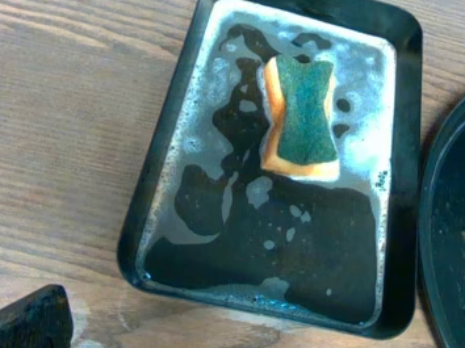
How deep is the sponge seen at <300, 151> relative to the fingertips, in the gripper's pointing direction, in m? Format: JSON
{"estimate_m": 0.203}
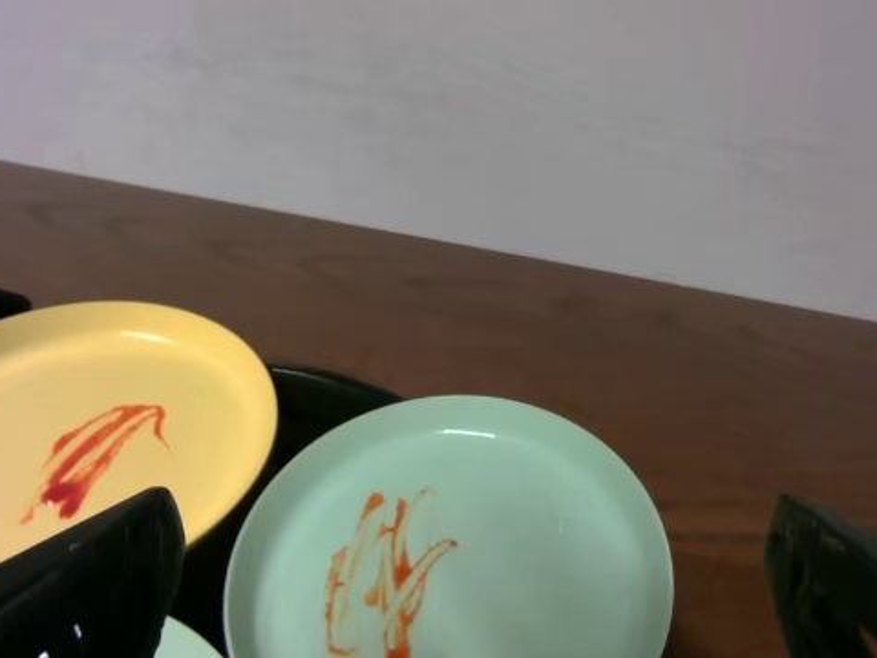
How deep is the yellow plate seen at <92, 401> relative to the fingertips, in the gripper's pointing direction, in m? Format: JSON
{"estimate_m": 0.203}
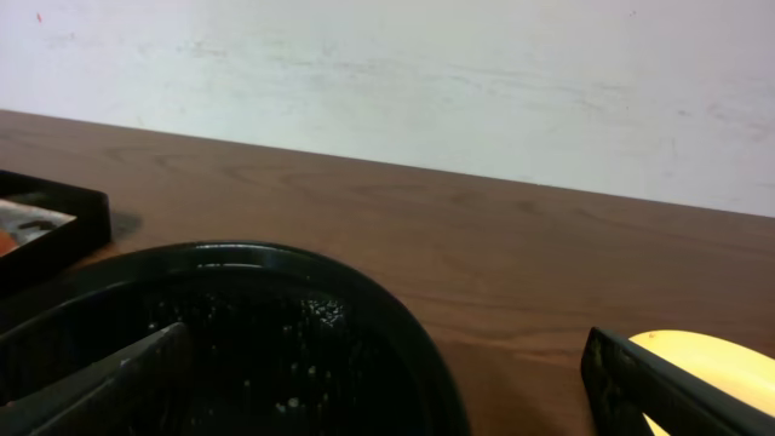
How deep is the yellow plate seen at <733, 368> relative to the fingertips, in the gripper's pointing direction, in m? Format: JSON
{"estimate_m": 0.145}
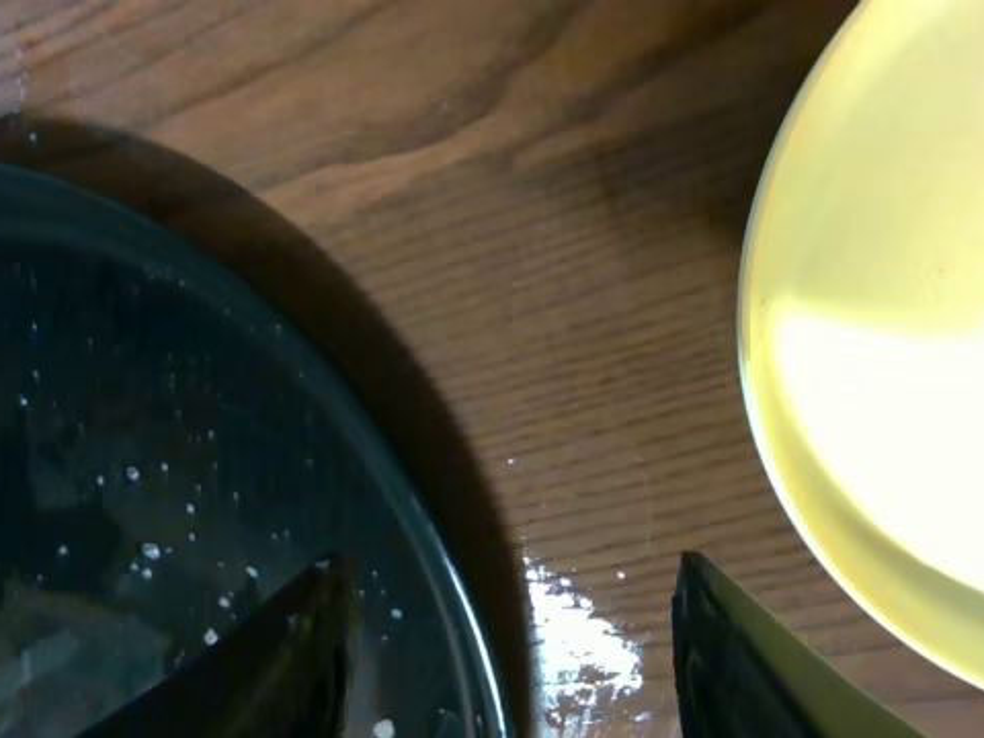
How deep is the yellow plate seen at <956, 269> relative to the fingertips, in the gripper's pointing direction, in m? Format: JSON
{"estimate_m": 0.074}
